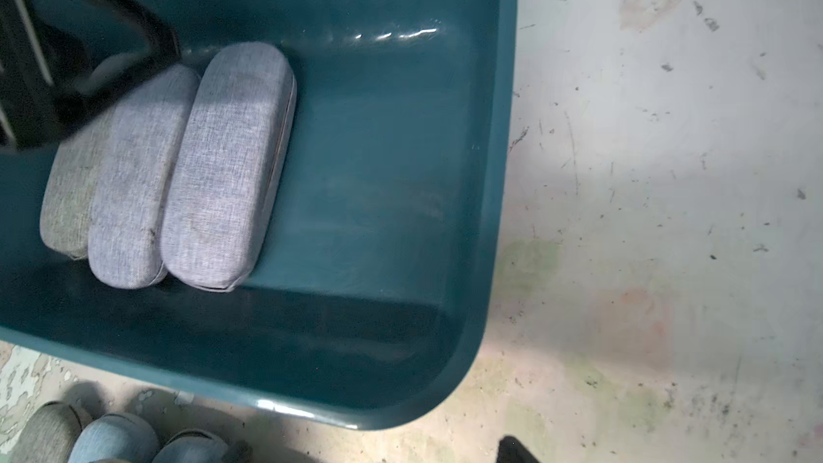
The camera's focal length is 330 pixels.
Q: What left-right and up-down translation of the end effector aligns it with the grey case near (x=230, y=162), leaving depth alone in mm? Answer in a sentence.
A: Move 86 mm to the left and 47 mm up to align with the grey case near (x=230, y=162).
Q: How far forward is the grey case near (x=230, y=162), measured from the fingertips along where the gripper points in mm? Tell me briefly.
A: 150 mm ahead.
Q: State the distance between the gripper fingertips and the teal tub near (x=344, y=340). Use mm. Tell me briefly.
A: Close to 113 mm.
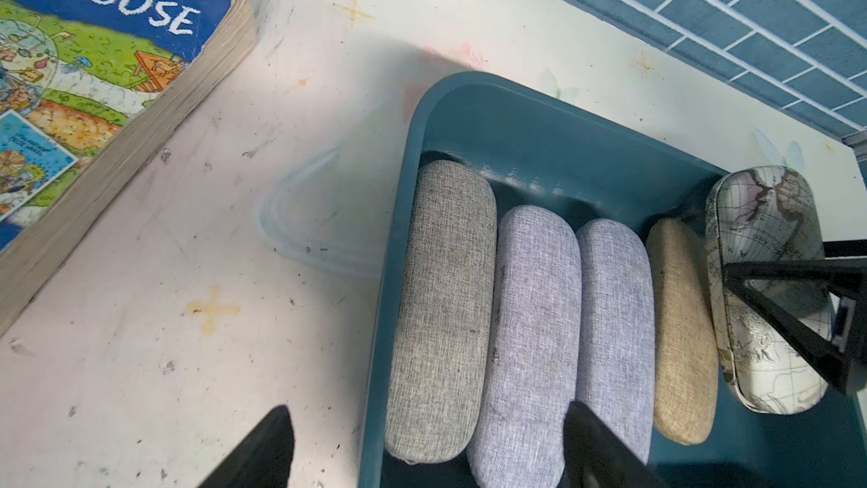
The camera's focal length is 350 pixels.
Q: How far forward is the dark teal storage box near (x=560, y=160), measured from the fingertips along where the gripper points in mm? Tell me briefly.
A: 183 mm ahead.
